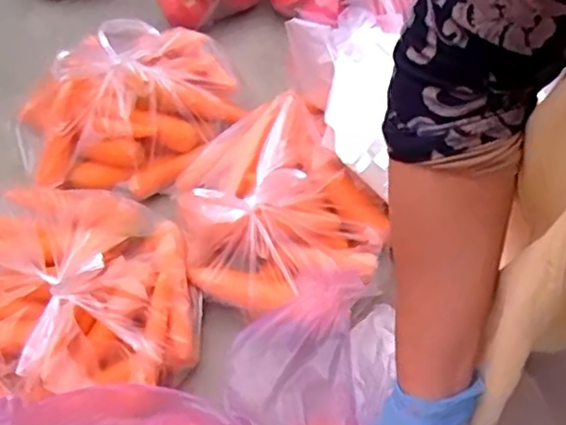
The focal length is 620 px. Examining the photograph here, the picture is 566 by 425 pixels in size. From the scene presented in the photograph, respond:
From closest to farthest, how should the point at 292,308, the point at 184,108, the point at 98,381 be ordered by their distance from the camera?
the point at 292,308, the point at 98,381, the point at 184,108

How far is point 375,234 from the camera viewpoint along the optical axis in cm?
63.3

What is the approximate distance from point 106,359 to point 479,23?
465 millimetres

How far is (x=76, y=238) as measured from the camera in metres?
0.62

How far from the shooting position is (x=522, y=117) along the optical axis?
358mm

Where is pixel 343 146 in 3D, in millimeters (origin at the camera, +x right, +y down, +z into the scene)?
(61, -66, 625)

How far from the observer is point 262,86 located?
83.1 centimetres

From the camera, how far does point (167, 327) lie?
23.24 inches

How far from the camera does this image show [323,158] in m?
0.63

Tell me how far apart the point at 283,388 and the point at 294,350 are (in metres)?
0.03

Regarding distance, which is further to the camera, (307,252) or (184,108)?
(184,108)

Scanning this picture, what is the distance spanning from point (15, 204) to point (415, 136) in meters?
0.46

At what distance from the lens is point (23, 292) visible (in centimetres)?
59.3

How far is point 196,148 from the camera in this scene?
0.73 metres

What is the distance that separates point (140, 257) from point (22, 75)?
367 mm

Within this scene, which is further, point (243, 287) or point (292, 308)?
point (243, 287)

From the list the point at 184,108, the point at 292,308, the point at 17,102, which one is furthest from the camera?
the point at 17,102

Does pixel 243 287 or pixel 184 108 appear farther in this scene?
pixel 184 108

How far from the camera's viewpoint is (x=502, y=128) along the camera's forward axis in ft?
1.16

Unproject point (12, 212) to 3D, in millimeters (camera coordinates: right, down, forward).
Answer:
(-281, 0, 642)

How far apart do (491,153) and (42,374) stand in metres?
0.44

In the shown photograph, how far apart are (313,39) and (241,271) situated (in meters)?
0.25

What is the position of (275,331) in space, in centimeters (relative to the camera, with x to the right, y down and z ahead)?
(-0.6, 9.8, 51.1)
